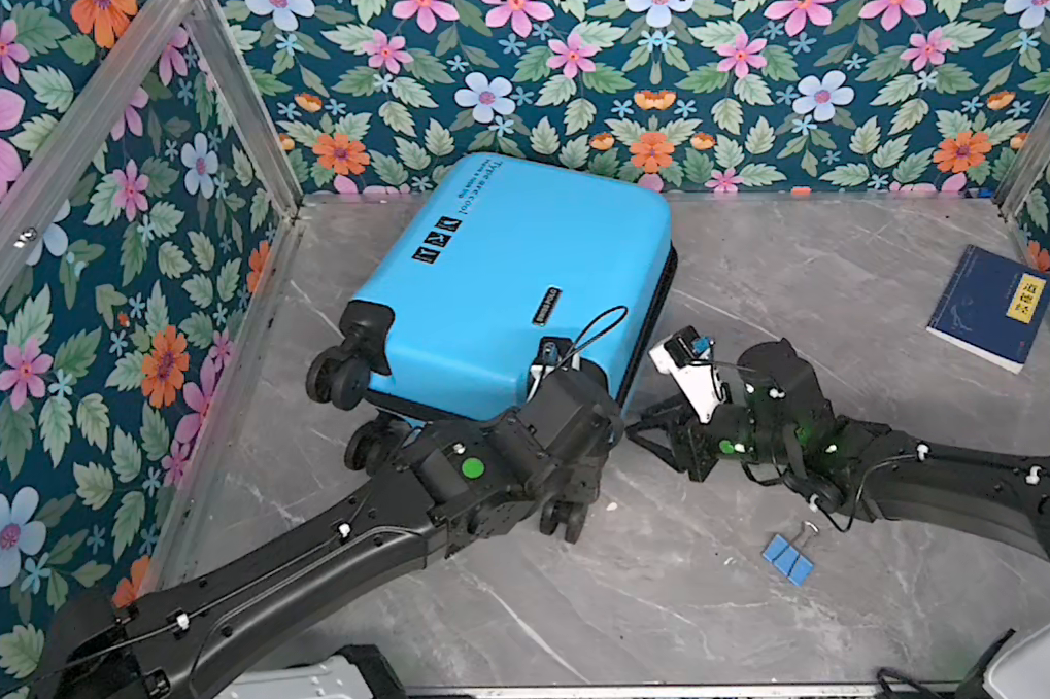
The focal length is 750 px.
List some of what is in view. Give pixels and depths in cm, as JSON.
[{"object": "blue binder clip", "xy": [790, 558], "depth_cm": 84.7}]
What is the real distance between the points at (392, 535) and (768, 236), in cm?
82.3
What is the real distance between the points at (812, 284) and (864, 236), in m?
0.130
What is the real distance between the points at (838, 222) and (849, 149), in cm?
11.6
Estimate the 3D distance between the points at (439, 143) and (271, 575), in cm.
82.1
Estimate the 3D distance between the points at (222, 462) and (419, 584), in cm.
31.9
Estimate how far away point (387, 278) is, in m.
0.853
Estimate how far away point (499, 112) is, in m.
1.134
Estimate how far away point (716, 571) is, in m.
0.861
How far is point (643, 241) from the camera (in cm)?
91.0
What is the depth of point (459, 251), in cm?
89.0
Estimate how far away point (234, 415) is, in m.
0.999
